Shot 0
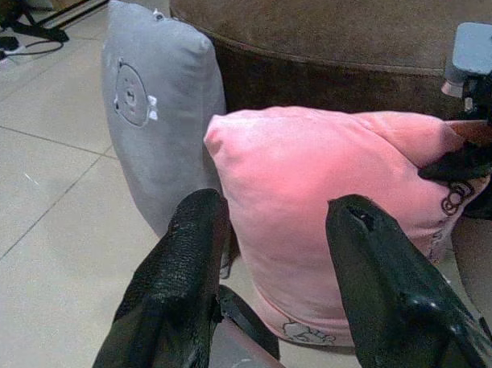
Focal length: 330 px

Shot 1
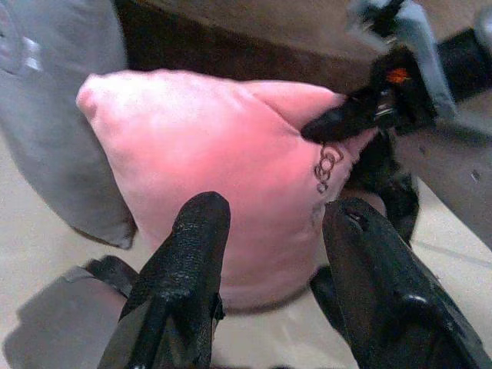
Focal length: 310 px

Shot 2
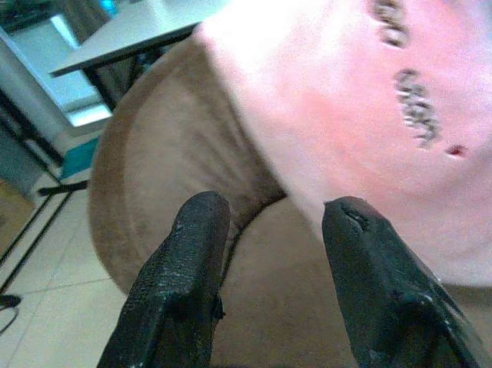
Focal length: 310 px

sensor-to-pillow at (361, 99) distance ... 26.6 centimetres.
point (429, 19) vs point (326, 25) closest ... Point (429, 19).
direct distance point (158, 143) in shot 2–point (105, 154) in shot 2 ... 9.0 centimetres.
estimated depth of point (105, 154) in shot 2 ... 53.8 centimetres.
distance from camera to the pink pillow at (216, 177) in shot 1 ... 31.5 centimetres.
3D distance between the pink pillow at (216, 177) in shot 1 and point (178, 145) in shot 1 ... 4.8 centimetres.
